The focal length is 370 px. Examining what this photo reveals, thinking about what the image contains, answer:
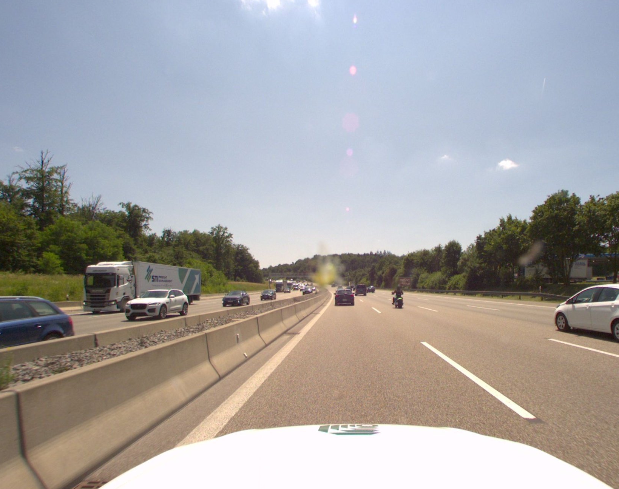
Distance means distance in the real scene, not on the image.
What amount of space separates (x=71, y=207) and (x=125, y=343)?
93237 mm

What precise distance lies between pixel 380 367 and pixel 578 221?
1557 inches

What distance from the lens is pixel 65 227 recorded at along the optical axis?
5898cm

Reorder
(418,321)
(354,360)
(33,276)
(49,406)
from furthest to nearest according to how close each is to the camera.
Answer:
(33,276)
(418,321)
(354,360)
(49,406)

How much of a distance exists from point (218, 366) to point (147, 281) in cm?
2845

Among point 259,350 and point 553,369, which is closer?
point 553,369

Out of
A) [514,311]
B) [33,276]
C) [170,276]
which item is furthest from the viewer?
[33,276]

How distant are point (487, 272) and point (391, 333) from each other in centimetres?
5424

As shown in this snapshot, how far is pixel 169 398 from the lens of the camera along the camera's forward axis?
4504 mm

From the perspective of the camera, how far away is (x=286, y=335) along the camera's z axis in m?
11.9

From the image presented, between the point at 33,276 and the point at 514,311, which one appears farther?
the point at 33,276

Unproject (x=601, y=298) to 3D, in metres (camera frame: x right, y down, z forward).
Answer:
(8.00, 1.43, 9.20)

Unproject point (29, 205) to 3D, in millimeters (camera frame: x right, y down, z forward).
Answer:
(-54262, -6817, 78814)

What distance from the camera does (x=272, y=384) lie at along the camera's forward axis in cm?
567

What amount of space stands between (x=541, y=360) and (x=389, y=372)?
10.4ft

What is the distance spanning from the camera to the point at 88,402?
3.38 m

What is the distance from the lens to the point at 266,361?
24.8ft

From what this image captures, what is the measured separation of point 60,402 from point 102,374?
1.85 ft

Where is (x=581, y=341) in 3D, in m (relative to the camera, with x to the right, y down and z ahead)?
(7.02, 2.45, 8.57)

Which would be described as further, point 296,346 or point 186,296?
point 186,296

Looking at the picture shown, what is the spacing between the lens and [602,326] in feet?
29.3

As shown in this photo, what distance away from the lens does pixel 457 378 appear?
5.57m

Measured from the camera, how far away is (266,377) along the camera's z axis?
6199mm
